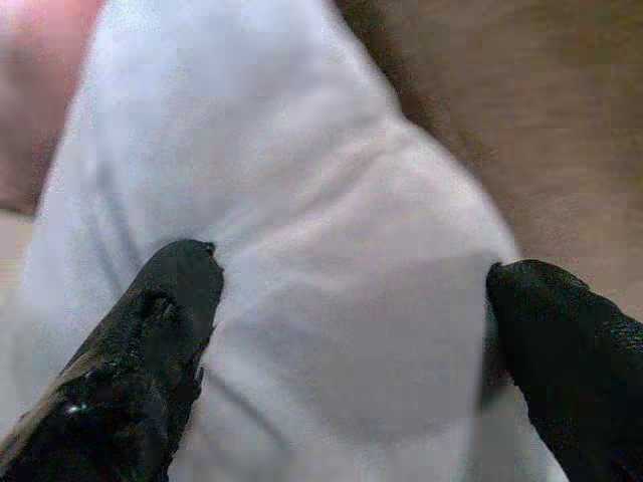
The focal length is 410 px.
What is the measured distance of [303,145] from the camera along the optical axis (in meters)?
0.101

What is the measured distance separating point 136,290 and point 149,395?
0.019 m

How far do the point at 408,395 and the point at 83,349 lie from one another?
6.5 cm

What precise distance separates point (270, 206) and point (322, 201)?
0.043ft

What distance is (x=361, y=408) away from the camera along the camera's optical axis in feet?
0.290

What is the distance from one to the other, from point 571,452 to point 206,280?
78mm

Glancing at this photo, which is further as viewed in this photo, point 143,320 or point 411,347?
point 411,347

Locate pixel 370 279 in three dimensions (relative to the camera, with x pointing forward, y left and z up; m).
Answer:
(0.092, -0.011, -0.010)

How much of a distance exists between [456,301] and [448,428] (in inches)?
1.10

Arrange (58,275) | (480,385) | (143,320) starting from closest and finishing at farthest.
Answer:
(143,320), (480,385), (58,275)

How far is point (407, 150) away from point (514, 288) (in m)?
0.041

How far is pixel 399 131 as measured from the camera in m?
0.104

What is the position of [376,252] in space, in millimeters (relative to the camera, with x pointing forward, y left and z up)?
(92, -13, -4)

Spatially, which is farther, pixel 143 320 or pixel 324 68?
pixel 324 68

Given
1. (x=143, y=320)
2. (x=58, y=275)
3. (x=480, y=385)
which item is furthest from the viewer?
(x=58, y=275)

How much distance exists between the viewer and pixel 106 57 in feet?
0.321

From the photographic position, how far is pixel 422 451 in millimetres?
88

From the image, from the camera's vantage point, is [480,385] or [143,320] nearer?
[143,320]

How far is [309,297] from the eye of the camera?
0.300ft

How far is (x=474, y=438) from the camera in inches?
3.55

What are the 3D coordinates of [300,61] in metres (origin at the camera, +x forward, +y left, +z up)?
(0.102, 0.005, 0.044)

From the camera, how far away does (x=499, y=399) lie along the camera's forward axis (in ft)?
0.296

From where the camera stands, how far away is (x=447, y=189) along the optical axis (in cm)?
10.1
